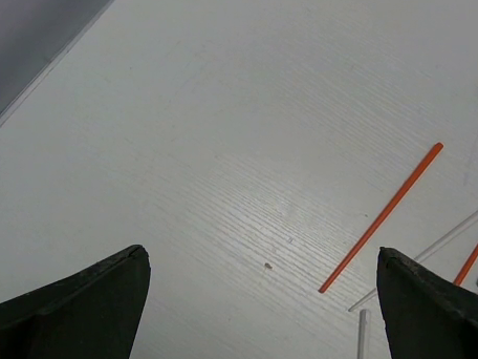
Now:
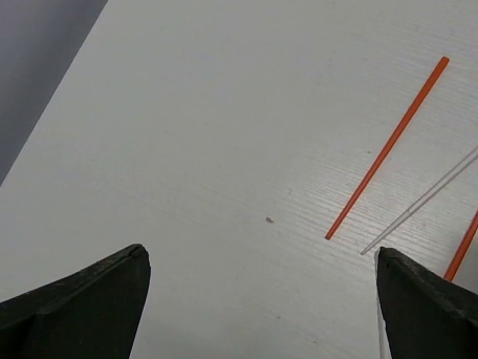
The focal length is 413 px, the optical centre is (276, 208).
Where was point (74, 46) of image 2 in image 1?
[74, 33]
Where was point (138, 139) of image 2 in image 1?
[139, 155]
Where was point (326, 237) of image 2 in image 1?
[320, 291]
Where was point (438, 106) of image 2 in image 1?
[429, 186]
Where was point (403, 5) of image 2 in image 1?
[411, 86]
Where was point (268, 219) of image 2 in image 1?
[267, 265]
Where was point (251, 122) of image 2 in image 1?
[261, 163]
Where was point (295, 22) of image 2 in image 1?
[315, 74]
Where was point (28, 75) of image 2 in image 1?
[13, 51]
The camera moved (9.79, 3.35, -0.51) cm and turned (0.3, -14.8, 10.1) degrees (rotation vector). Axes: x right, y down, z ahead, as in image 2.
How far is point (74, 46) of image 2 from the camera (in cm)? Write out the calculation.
Same point in image 1: (74, 33)
Lens distortion: small
With the camera's turn undone = (74, 33) rotated by (-0.3, 14.8, -10.1) degrees = (170, 77)
Disparity in x = 170 − 74 = 96 px
Pixels from centre = 170 − 276 = -106 px
Depth = (focal length × move right − pixels from centre × move ahead) / disparity = (413 × 9.79 − (-106) × (-0.51)) / 96 = (4043.27 − 54.06) / 96 = 3989.21 / 96 = 41.6 cm
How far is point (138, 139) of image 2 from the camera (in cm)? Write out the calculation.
Same point in image 1: (139, 155)
Lens distortion: small
With the camera's turn undone = (139, 155) rotated by (-0.3, 14.8, -10.1) degrees = (243, 174)
Disparity in x = 243 − 138 = 105 px
Pixels from centre = 243 − 276 = -33 px
Depth = (focal length × move right − pixels from centre × move ahead) / disparity = (413 × 9.79 − (-33) × (-0.51)) / 105 = (4043.27 − 16.83) / 105 = 4026.44 / 105 = 38.3 cm
